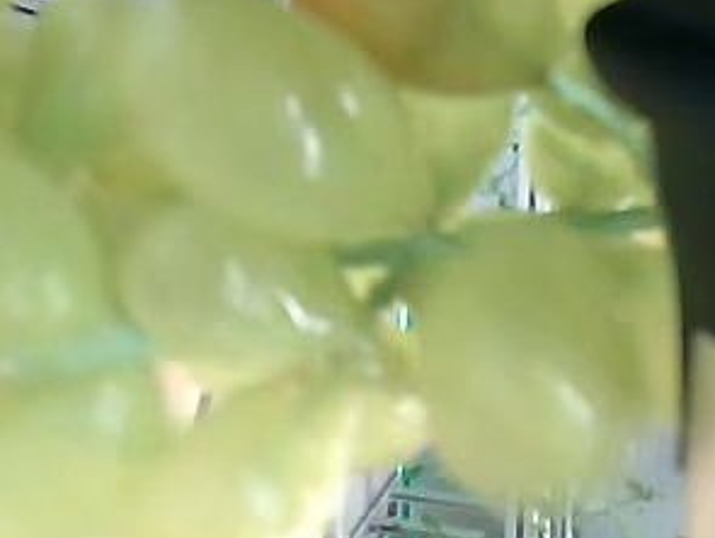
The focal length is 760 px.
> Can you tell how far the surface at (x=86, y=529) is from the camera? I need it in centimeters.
10.3 cm.
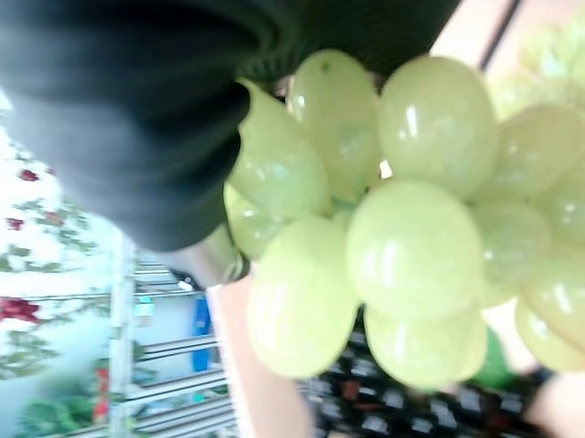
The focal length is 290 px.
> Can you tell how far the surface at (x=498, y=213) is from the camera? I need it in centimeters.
7.6 cm.
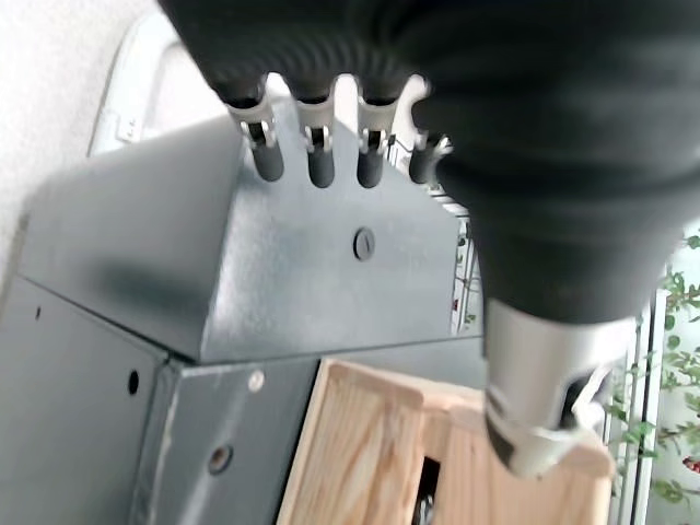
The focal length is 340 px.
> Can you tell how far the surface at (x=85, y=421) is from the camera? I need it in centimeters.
17.2 cm.
